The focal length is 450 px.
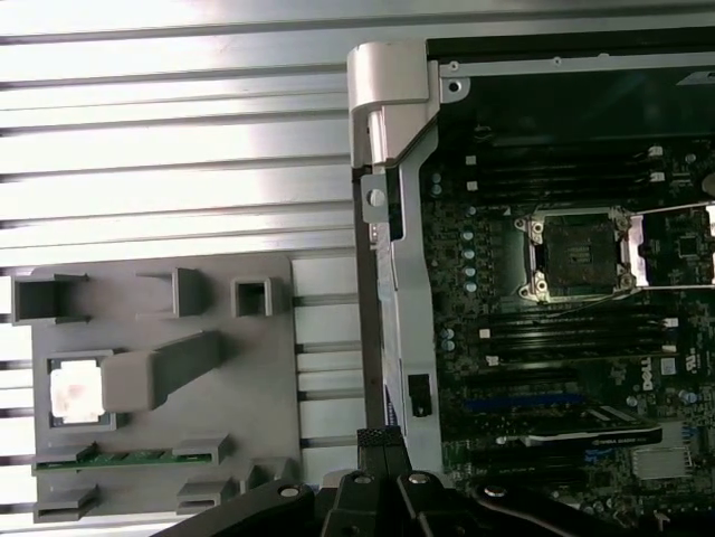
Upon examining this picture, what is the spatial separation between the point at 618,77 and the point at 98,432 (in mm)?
441

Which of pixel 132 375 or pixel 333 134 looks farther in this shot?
pixel 333 134

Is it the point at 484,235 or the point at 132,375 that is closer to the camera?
the point at 132,375

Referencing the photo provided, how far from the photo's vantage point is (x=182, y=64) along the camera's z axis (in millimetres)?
381

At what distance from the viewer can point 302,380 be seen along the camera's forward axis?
14.70 inches

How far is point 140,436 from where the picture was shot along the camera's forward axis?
365 mm

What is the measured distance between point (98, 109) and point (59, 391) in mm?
238

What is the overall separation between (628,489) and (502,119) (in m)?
0.309

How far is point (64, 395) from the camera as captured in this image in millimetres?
350

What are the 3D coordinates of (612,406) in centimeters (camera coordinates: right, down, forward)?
(20.8, 10.8, 35.5)

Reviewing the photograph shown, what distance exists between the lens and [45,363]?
35.4cm

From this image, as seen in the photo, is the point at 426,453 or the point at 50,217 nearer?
the point at 426,453

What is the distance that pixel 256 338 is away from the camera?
0.369 meters

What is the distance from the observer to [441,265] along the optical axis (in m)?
0.357

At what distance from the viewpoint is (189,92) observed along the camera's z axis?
1.247 ft

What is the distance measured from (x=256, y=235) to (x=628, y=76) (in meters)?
0.279

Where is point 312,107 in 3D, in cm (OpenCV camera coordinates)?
(-3.7, -14.2, 38.0)
